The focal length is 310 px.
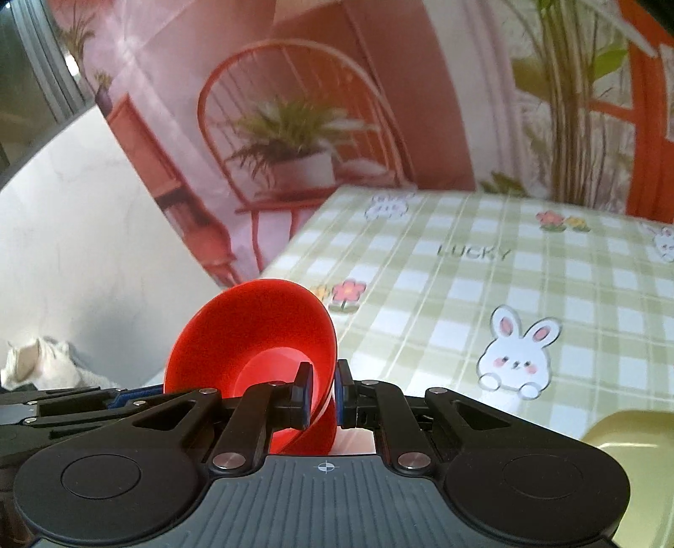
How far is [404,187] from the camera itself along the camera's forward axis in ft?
1.875

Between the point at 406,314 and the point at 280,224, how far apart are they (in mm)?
521

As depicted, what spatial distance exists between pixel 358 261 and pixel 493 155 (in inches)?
11.47

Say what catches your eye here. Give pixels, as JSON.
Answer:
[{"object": "yellowish dish", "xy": [623, 439]}]

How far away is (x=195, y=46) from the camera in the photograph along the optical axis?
1.395 ft

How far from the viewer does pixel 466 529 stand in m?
0.036

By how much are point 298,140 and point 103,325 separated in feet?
3.254

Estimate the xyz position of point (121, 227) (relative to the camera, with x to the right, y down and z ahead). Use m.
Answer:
(-0.693, -0.235, 0.929)

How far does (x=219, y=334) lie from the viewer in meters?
0.189

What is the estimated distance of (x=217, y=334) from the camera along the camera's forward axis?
0.189 metres

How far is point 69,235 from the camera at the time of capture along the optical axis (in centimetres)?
82.5

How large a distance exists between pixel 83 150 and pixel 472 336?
1.174m

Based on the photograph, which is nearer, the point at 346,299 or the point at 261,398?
the point at 261,398

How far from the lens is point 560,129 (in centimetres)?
31.3

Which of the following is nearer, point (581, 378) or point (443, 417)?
point (443, 417)

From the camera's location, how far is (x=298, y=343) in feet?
0.620

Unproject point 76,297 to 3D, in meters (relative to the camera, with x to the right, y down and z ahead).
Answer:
(-0.894, 0.010, 0.903)

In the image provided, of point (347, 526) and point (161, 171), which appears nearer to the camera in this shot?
point (347, 526)
